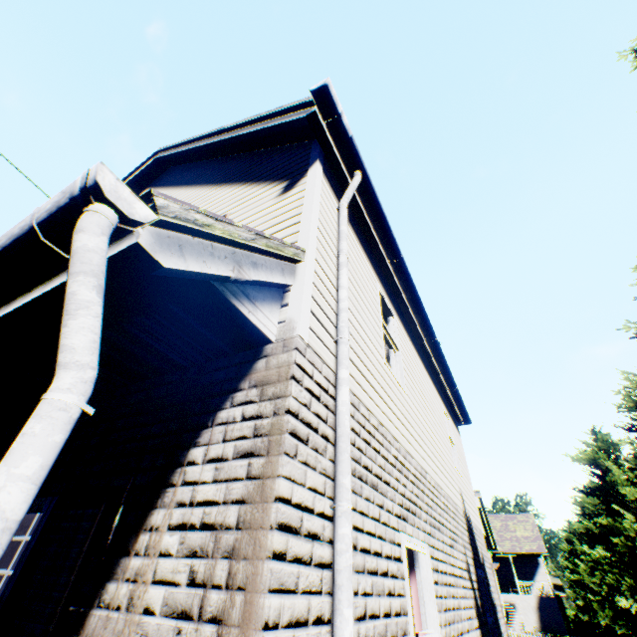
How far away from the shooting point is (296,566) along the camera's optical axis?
1.60 metres

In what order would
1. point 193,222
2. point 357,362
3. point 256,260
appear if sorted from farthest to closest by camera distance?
point 357,362 > point 256,260 > point 193,222

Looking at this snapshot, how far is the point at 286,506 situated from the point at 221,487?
429mm

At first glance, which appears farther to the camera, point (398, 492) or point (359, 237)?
point (359, 237)

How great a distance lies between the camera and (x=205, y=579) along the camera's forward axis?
5.12 ft

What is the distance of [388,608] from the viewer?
7.86 feet

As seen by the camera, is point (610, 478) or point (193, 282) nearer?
point (193, 282)

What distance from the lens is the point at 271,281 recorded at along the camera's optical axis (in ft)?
7.75

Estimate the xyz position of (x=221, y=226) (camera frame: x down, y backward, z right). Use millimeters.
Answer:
(-532, -1839, -560)

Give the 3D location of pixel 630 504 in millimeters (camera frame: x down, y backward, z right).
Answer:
(10227, -17547, 17190)

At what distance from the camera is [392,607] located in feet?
8.08

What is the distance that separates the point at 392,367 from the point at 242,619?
431 centimetres

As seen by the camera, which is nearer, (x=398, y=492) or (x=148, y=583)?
(x=148, y=583)

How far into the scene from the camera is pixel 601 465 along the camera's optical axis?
18906 mm

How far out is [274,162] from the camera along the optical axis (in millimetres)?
4891

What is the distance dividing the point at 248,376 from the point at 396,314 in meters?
4.46

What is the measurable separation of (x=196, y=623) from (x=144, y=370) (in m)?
1.90

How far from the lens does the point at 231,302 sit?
6.72ft

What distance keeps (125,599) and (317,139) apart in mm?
4810

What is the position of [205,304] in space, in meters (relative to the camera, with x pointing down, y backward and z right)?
(-0.09, -2.08, -0.74)

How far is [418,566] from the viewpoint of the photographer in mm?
3625

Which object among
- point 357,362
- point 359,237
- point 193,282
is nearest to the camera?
point 193,282

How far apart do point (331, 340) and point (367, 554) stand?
5.36ft
